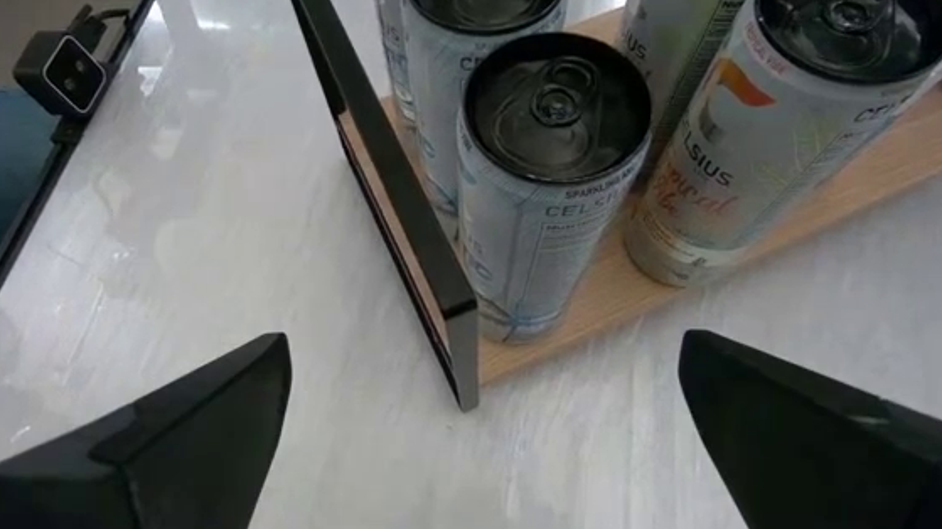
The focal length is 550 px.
(1) Tell me how much farther the gripper must advance to line up with the can at pixel [555, 117]. In cm, please. Use a full sentence.
Solution: The gripper's remaining advance to be level with the can at pixel [555, 117] is 6.7 cm.
(2) Find the left/right offset of the light wooden board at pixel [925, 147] relative to the tips of the gripper. In cm, please. Use a full sentence.
Solution: Relative to the jaws, the side-to-side position of the light wooden board is 28.7 cm right.
(3) Robot, how far are your fingertips from the white canned beverage at pixel [843, 37]? In cm, please. Use a full sentence.
Solution: The white canned beverage at pixel [843, 37] lies roughly 15.4 cm from the fingertips.
(4) In which lateral direction, left or right, does the can at pixel [555, 117] sit relative to the gripper? Use a full sentence.
Solution: To grasp the can at pixel [555, 117], the jaws have to slide right.
(5) Moving forward 20 cm along where it's aimed, does the hand stay short of the light wooden board? Reply YES or NO.
Solution: YES
